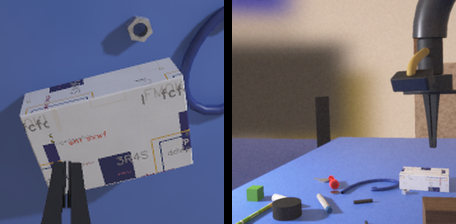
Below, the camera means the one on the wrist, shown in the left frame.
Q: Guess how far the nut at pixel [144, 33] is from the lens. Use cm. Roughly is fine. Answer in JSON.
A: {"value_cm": 19}
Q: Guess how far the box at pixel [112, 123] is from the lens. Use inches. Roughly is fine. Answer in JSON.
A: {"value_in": 8}
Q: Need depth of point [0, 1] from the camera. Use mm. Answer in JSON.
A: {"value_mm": 179}
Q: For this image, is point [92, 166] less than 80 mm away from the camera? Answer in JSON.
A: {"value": false}
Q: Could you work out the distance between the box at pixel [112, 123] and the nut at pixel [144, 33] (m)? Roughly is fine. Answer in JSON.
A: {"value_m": 0.05}
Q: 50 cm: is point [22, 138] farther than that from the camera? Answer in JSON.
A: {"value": false}
